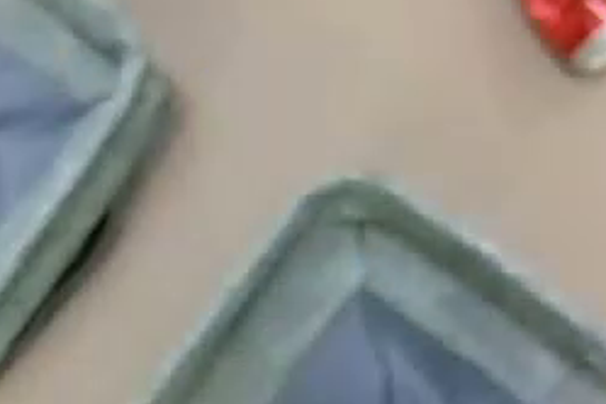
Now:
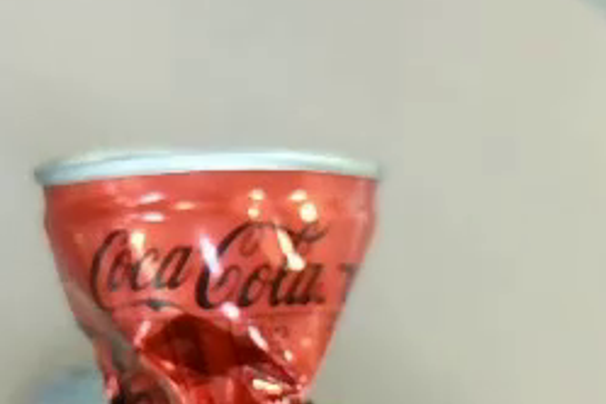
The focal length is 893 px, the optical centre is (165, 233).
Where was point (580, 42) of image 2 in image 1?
out of view
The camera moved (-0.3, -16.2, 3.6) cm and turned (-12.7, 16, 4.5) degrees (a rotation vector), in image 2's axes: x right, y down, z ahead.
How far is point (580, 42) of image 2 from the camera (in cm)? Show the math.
In image 1: out of view, so can't triangulate
Depth by eye ≈ 39.5 cm
